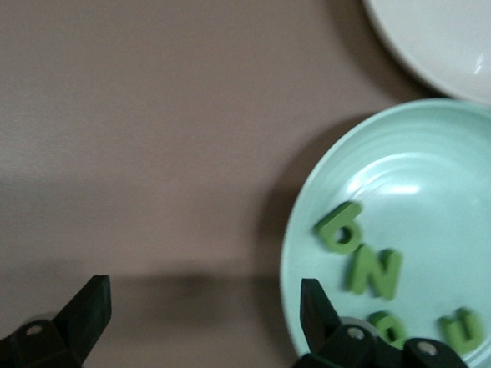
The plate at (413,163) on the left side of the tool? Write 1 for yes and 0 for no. 0
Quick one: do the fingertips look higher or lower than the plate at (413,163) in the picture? Lower
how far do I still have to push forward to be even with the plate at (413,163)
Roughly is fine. Approximately 5 centimetres
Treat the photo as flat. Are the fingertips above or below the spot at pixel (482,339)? Above
